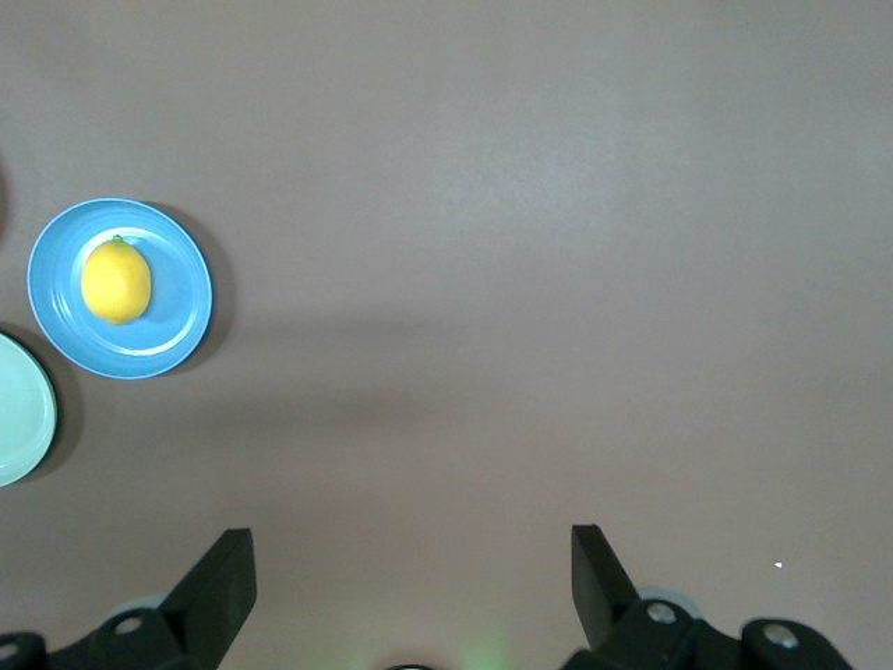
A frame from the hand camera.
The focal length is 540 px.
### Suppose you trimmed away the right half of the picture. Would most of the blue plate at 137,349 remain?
yes

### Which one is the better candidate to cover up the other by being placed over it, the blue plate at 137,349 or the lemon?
the blue plate

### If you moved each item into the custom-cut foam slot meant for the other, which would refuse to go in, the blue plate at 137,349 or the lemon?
the blue plate

